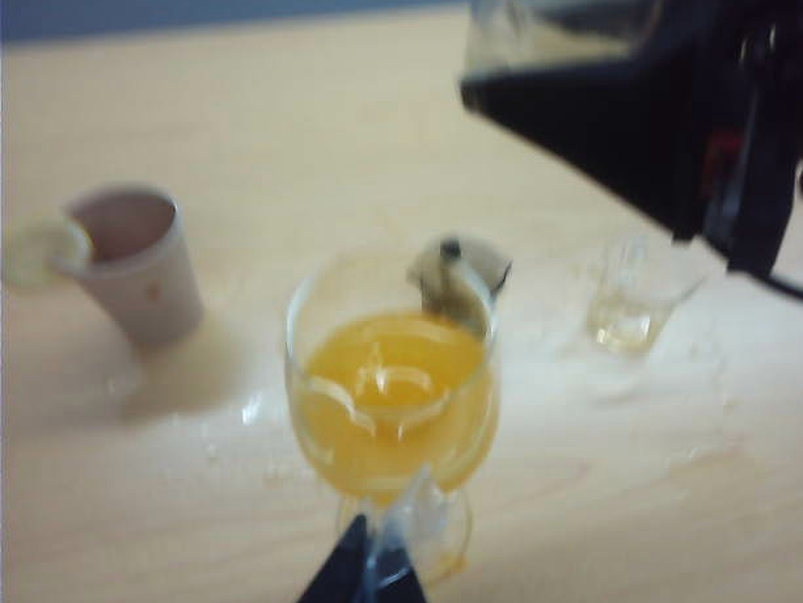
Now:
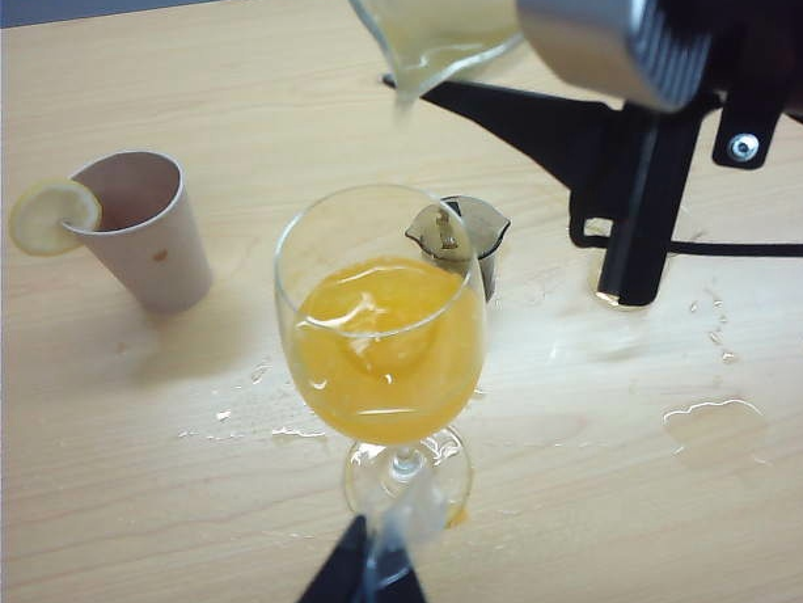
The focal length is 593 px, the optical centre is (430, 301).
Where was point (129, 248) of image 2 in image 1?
[122, 279]
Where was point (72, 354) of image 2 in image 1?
[57, 386]
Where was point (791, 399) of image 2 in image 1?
[792, 446]
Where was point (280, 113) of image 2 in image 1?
[279, 143]
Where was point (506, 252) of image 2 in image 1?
[506, 292]
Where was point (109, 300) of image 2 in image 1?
[97, 330]
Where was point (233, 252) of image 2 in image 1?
[228, 283]
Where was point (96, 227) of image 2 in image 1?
[87, 262]
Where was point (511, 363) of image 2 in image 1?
[510, 404]
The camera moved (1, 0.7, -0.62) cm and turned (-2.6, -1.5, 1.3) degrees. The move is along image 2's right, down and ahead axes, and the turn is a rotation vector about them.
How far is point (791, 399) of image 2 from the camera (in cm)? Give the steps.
Same point in image 1: (792, 446)
Lens distortion: small
Without the rotation = (792, 446) rotated by (2.6, 1.5, -1.3) degrees = (813, 411)
Parallax in x = 813 - 791 = 22 px
Pixels from centre = 813 - 430 = 383 px
Depth = (focal length * move right - pixels from centre * move ahead) / parallax = (593 * 1 - 383 * (-0.62)) / 22 = (593 - (-237.46)) / 22 = 830.46 / 22 = 37.7 cm
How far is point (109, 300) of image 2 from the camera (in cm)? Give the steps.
Same point in image 1: (97, 330)
Lens distortion: small
Without the rotation = (97, 330) rotated by (2.6, 1.5, -1.3) degrees = (118, 310)
Parallax in y = 310 - 300 = 10 px
Pixels from centre = 310 - 301 = 9 px
Depth = (focal length * move down - pixels from centre * move ahead) / parallax = (593 * 0.7 - 9 * (-0.62)) / 10 = (415.1 - (-5.58)) / 10 = 420.68 / 10 = 42.1 cm
